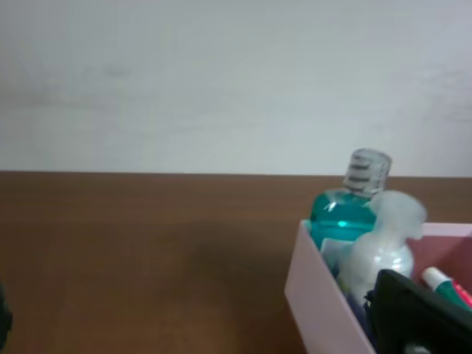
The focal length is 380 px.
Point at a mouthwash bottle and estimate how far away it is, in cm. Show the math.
Position in the image: (342, 216)
Opposite edges: (317, 247), (389, 158)
Span in pixels = sqrt((389 - 317)**2 + (247 - 158)**2) = 114 px
Real span ~ 10.1 cm
Depth = focal length * real span / span in pixels = 380 * 10.1 / 114 = 33.7 cm
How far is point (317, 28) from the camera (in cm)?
57.6
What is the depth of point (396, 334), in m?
0.08
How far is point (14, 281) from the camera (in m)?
0.40
